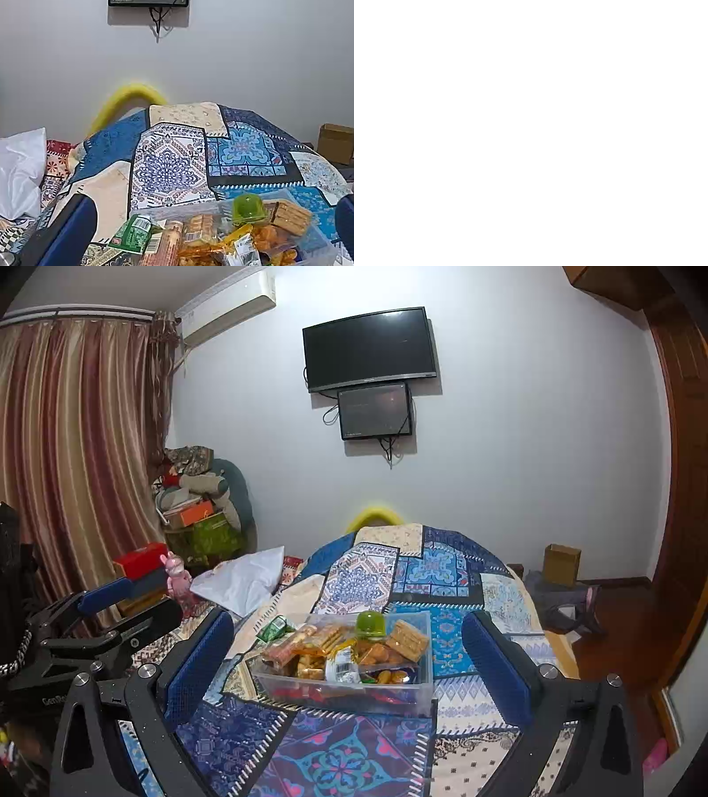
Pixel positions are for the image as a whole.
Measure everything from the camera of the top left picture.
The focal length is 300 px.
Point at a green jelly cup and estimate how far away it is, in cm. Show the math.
Pixel: (248, 206)
Opposite edges: (231, 212), (264, 205)
Size in pixels = sqrt((264 - 231)^2 + (212 - 205)^2) = 34 px
Actual size ≈ 4.5 cm
Depth = focal length * actual size / size in pixels = 300 * 4.5 / 34 = 39.7 cm
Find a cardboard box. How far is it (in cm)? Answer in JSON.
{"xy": [336, 142], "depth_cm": 149.0}
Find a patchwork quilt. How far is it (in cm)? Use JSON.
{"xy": [168, 168], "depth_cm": 65.7}
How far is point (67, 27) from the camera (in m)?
1.38
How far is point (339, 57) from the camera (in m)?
1.67
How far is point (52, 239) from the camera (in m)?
0.08
